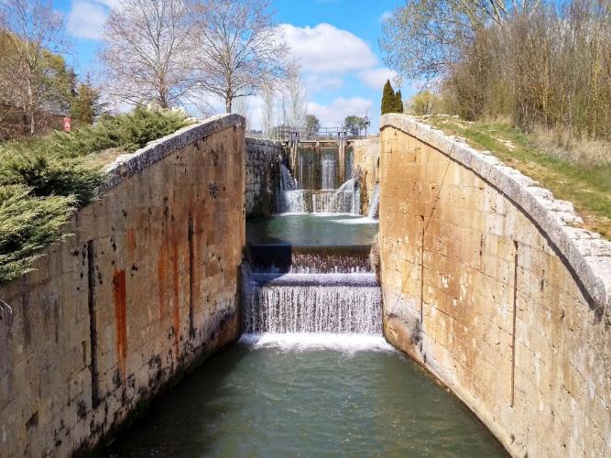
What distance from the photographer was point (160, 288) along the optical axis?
27.8 feet

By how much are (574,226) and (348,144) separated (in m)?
19.8

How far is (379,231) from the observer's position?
12.1m

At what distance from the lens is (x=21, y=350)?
5.06 metres

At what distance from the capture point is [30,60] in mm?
14373

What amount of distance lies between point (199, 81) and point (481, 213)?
1768 centimetres

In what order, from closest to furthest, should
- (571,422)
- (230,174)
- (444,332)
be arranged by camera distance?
(571,422) < (444,332) < (230,174)

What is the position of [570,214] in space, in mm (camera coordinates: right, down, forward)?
(3009, -161, 5918)

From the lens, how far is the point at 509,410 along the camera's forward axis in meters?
6.78

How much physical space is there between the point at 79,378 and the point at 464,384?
5.58 metres

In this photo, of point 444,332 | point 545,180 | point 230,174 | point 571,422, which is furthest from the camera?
point 230,174

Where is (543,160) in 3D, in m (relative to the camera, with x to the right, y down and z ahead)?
(3.94, -1.13, 8.61)

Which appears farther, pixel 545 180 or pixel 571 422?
pixel 545 180

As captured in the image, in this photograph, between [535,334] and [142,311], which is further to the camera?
[142,311]

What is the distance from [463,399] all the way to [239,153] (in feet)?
22.4

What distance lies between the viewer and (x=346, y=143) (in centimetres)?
2494

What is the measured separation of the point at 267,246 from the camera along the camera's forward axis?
12734 mm

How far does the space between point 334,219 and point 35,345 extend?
16.0 metres

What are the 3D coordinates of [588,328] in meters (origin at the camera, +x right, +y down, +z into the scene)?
(2.64, 0.93, 4.85)

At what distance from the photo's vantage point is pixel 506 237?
6889mm

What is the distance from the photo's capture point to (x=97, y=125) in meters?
9.30

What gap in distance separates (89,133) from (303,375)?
566 cm

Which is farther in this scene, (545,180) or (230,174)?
(230,174)
